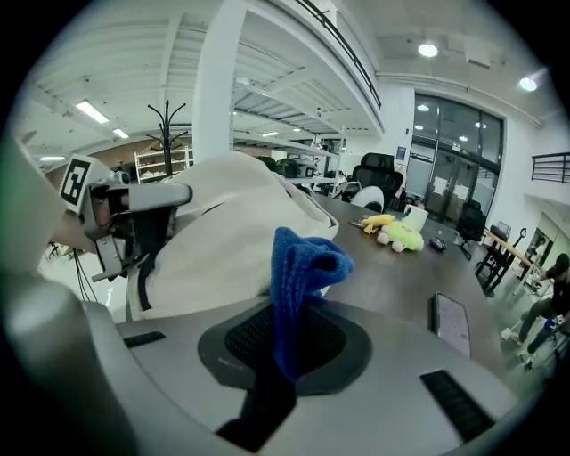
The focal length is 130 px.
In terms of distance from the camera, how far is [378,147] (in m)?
3.846

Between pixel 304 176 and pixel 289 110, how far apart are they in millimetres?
894

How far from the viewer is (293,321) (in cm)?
8.7

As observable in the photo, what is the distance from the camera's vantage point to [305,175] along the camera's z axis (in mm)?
1881

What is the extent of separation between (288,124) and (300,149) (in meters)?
0.681

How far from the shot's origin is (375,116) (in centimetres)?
261.2

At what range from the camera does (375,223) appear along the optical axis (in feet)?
1.127

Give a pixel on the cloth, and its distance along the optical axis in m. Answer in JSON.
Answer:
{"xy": [301, 266], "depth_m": 0.094}

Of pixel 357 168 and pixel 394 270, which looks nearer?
pixel 394 270

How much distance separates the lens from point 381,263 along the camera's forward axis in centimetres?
23.8

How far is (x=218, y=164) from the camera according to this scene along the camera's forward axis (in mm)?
246

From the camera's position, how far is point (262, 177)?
0.825ft

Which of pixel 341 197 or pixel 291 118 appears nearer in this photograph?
pixel 341 197

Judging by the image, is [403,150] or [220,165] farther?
[403,150]

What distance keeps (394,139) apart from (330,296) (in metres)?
5.655

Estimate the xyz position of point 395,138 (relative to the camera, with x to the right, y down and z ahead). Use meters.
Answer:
(3.613, -3.030, 3.274)

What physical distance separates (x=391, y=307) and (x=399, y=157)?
17.888 feet

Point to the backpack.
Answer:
(223, 223)

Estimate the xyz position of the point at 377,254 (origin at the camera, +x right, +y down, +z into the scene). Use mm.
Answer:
(198, 58, 265)
